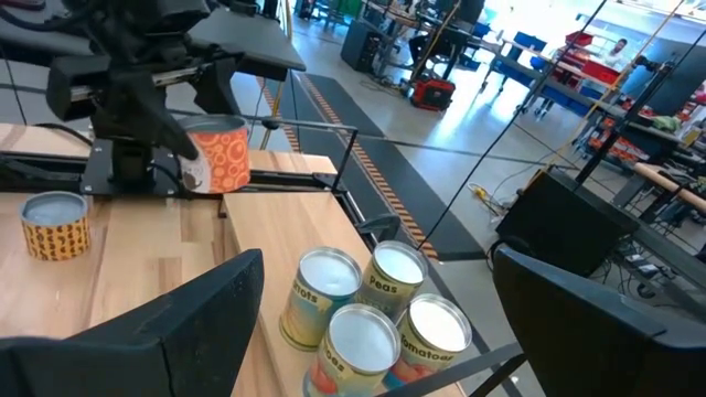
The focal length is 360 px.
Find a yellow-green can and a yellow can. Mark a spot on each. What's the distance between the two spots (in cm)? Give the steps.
Yellow-green can: pixel (395, 271), depth ≈ 40.6 cm
Yellow can: pixel (435, 325), depth ≈ 35.9 cm
Gap across the image ≈ 5.7 cm
Depth gap = 40.6 − 35.9 = 4.7 cm
Straight-line distance = √(gap across the image² + depth gap²) = √(5.7² + 4.7²) = 7.4 cm
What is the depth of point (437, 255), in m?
2.180
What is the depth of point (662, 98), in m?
3.089
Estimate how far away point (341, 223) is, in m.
0.609
